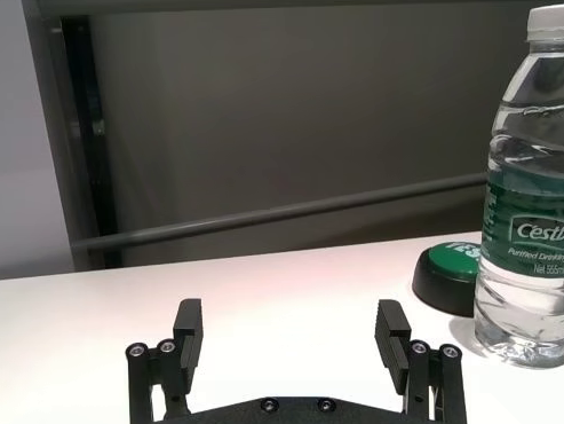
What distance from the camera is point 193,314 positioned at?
161 mm

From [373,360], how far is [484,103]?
86.0cm

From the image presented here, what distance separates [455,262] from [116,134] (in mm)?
665

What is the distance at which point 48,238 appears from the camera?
48.2 cm

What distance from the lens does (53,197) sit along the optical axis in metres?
0.469

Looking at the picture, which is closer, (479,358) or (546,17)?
(546,17)

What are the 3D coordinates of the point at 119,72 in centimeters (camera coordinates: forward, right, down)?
(78.5, -29.3, -25.1)

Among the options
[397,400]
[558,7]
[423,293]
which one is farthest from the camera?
[423,293]

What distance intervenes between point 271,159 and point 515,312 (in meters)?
0.669

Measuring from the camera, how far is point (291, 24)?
835 millimetres

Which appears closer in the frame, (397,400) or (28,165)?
(397,400)

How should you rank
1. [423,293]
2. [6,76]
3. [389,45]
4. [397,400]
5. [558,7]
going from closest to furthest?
1. [558,7]
2. [397,400]
3. [423,293]
4. [6,76]
5. [389,45]

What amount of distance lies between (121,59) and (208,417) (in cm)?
79.5

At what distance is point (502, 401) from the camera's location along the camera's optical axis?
0.896 ft

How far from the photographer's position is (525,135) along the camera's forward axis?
0.842 ft

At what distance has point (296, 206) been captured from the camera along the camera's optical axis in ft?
2.413

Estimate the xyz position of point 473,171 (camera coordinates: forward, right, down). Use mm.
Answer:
(1053, 444, -95)

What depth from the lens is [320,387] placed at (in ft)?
0.956

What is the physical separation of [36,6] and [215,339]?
1.387 ft

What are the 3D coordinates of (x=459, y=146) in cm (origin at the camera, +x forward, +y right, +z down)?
(102.1, 40.1, -15.0)

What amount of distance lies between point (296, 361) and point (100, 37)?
68.6 centimetres

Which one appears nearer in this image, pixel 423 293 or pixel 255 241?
pixel 423 293

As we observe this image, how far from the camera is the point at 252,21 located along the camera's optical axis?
0.815 m
